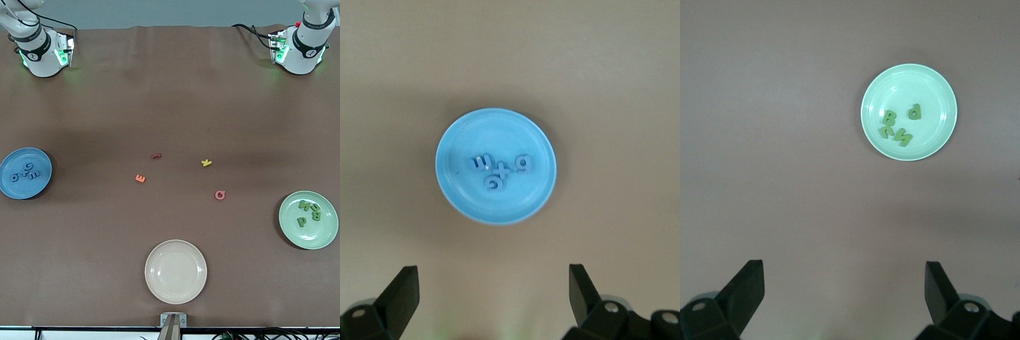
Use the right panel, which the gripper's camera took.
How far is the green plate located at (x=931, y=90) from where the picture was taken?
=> around 58.1 cm
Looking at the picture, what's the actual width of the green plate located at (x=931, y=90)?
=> around 20.0 cm
